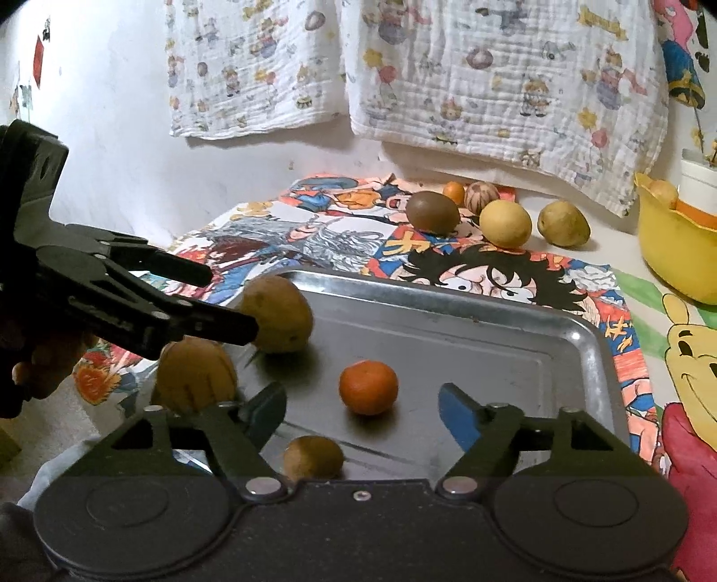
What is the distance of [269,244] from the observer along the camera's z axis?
37.5 cm

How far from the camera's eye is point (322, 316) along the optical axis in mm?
273

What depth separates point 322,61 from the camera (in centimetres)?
42.4

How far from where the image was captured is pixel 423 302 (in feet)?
0.894

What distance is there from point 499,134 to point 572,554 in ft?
1.574

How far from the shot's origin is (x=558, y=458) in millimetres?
59

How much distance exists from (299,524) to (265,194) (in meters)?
0.718

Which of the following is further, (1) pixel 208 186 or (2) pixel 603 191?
(1) pixel 208 186

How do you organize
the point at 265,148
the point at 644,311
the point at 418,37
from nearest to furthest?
1. the point at 644,311
2. the point at 418,37
3. the point at 265,148

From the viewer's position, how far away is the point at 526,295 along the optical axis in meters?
0.280

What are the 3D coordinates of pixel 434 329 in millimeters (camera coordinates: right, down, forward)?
(55, 16, 251)

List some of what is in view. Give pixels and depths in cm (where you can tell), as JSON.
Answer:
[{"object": "kiwi", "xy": [433, 213], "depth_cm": 36.5}, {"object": "brown mango", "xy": [278, 314], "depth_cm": 21.2}, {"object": "metal tray", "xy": [596, 349], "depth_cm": 20.0}, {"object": "small brown fruit", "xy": [314, 457], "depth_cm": 14.3}, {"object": "ribbed yellow fruit", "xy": [195, 381], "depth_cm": 16.9}, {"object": "yellow bowl", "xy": [672, 251]}]

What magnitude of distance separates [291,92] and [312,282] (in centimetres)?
39.9

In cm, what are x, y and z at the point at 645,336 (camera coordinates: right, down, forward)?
(25.3, 2.5, 21.8)

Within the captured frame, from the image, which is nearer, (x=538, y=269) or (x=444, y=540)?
(x=444, y=540)

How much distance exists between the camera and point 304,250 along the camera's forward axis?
14.50 inches

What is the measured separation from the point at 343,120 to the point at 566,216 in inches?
15.34

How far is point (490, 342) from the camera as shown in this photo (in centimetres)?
23.5
